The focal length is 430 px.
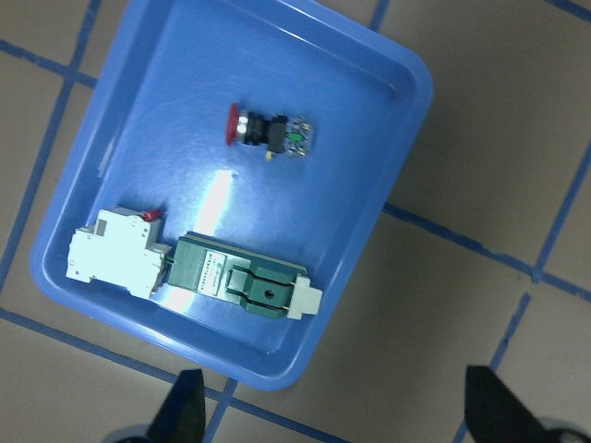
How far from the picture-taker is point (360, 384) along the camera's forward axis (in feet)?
1.368

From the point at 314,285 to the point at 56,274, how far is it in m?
0.219

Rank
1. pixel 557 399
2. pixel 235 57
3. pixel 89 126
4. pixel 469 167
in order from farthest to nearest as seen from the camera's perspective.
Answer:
pixel 557 399
pixel 469 167
pixel 235 57
pixel 89 126

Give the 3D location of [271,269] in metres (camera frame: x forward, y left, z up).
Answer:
(0.364, 0.024, -0.041)

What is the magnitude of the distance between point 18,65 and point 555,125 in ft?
1.575

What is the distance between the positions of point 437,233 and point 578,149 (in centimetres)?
15.4

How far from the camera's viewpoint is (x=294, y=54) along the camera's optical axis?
0.373 m

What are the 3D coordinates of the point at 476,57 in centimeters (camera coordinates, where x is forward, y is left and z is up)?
(38.4, -16.0, 14.7)

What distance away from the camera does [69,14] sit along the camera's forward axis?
0.359 metres

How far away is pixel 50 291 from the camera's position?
34.9 cm

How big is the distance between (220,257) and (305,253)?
80mm

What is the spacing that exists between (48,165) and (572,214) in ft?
1.593

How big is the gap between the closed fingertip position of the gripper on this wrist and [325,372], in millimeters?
268

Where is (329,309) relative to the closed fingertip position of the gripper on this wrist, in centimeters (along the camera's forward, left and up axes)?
(21.4, -1.4, -1.9)

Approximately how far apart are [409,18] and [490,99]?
0.339 feet

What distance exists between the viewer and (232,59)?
37.0cm

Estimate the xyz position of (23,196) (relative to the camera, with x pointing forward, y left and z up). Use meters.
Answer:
(0.376, 0.243, 0.022)

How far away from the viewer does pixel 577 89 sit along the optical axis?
39.2cm

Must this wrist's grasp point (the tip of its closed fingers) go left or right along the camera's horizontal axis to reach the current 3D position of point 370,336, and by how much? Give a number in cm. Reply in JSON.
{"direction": "right", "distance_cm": 5.7}

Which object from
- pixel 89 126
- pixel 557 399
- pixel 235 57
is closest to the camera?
pixel 89 126

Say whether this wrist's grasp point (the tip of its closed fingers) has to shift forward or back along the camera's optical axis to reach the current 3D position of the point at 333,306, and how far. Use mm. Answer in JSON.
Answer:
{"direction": "forward", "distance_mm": 215}

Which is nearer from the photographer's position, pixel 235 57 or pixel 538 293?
pixel 235 57

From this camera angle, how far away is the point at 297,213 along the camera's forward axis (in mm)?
390

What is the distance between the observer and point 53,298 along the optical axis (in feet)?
1.150

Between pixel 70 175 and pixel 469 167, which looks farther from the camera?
pixel 469 167

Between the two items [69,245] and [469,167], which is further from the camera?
[469,167]

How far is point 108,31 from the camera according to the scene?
0.363 m
